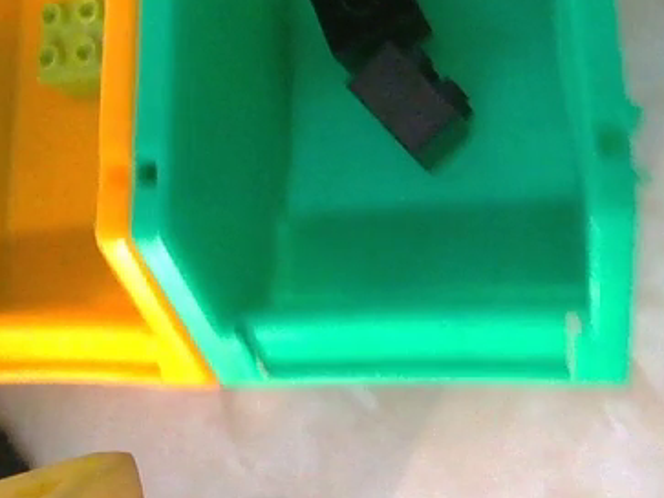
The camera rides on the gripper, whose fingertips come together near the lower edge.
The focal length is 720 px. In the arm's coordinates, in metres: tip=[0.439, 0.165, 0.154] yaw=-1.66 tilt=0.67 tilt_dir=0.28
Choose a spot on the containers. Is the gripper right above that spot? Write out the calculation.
Containers: pixel (602, 136)
Going straight down, the gripper lands at: (535, 398)
Error right in the picture: about 0.026 m
Error up in the picture: about 0.062 m
Picture right, in the arm's axes = (cos(yaw), sin(yaw)) = (cos(-1.66), sin(-1.66)) = (-0.089, -0.996)
Picture up, in the arm's axes = (-sin(yaw), cos(yaw)) = (0.996, -0.089)
Move = error right * picture right + error up * picture up = 0.026 * (-0.089, -0.996) + 0.062 * (0.996, -0.089) = (0.059, -0.031) m
New position = tip + move = (0.439, 0.165) + (0.059, -0.031) = (0.498, 0.134) m
Length of the move = sqrt(0.059^2 + (-0.031)^2) = 0.067 m
Lined up (within 0.02 m)? 0.067 >= 0.02, so no
